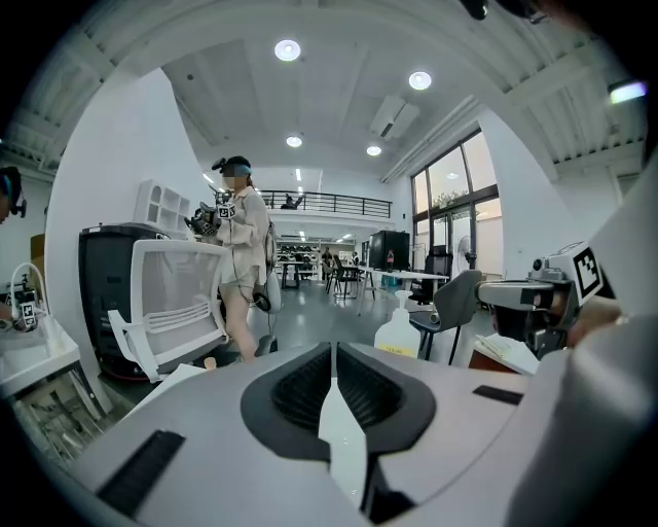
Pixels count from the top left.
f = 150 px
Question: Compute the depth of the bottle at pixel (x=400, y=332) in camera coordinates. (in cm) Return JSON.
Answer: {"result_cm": 29.6}

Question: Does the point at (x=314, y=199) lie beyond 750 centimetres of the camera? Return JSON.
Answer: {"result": false}

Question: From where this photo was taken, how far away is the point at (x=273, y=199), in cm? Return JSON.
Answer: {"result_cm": 587.8}

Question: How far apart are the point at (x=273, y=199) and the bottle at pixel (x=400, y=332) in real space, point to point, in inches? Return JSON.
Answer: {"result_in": 265.8}

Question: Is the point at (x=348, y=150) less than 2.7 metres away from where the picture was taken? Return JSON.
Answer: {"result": false}

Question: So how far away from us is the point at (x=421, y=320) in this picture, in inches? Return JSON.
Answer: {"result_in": 41.3}

